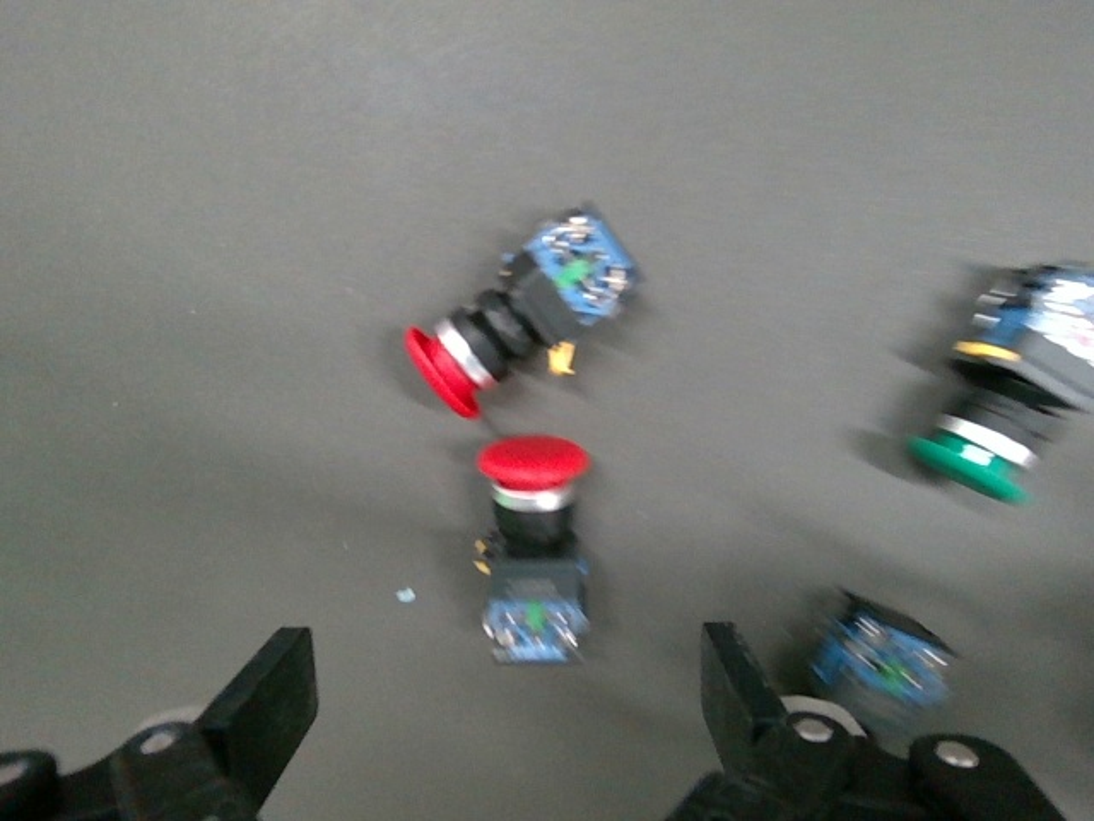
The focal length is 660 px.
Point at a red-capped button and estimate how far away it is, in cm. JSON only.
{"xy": [522, 462], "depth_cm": 22.5}
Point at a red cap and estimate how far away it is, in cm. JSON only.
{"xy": [435, 363], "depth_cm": 21.9}
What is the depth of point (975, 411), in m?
0.224
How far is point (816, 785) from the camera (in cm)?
9.1
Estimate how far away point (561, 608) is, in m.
0.231
